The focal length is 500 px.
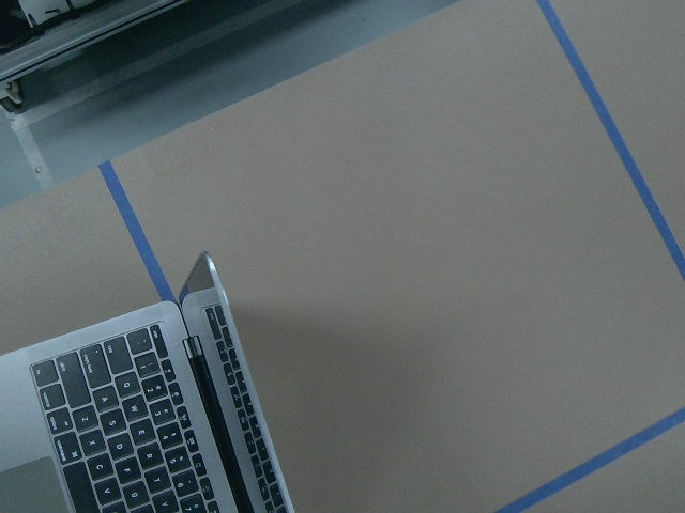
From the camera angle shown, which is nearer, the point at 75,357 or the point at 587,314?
the point at 75,357

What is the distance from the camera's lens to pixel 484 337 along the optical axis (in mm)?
417

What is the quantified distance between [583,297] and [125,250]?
38.6 cm

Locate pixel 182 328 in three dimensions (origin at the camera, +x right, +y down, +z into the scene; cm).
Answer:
(-12.8, 5.6, 39.7)

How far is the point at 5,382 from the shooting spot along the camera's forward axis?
385 mm

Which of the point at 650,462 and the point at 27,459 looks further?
the point at 650,462

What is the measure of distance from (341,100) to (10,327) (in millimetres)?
331

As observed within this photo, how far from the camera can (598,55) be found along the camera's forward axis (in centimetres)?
43.7

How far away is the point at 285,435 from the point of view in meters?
0.406

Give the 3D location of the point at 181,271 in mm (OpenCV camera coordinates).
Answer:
(-133, 11, 412)

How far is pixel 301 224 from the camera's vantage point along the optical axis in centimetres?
41.8

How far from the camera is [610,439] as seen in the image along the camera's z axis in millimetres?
414

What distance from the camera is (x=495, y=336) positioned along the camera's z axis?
0.417 metres

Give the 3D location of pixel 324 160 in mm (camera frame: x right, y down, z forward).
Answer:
(-15, -83, 422)

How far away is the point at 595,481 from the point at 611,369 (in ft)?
0.308

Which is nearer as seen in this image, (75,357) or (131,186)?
(75,357)

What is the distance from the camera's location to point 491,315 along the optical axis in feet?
1.372

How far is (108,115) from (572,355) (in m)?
1.245

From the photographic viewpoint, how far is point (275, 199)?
1.373 feet

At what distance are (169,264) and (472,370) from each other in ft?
0.875

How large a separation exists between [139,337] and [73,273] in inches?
3.14
